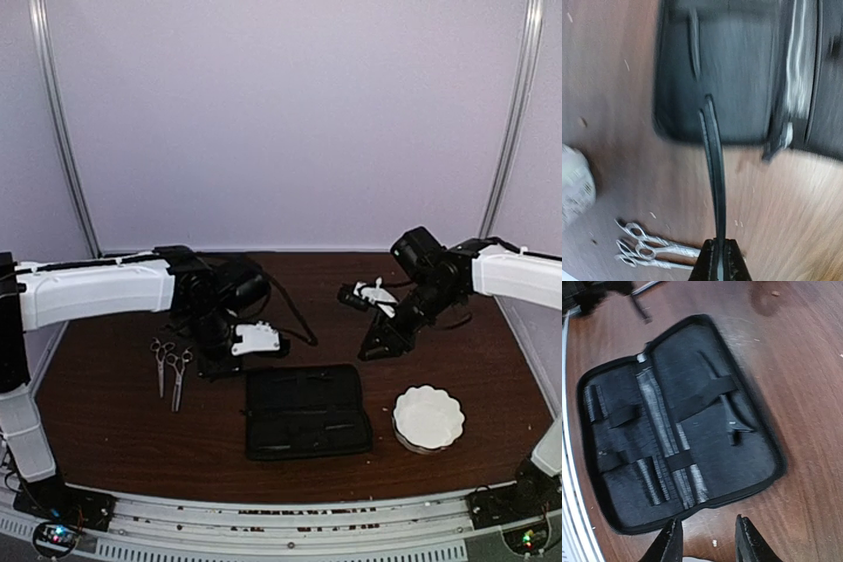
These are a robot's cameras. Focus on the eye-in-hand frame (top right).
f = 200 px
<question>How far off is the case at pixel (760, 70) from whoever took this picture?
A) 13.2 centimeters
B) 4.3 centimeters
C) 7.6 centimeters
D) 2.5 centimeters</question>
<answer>A</answer>
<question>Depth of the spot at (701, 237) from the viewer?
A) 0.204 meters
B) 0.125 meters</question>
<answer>A</answer>
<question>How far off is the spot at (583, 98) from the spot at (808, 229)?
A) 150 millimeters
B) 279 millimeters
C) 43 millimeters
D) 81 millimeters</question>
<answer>B</answer>
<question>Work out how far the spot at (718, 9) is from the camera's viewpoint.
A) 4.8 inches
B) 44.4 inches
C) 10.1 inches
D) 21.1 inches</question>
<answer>A</answer>
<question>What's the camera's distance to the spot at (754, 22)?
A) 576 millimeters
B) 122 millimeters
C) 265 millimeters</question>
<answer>B</answer>
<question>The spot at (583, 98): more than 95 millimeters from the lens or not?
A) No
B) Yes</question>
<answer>B</answer>
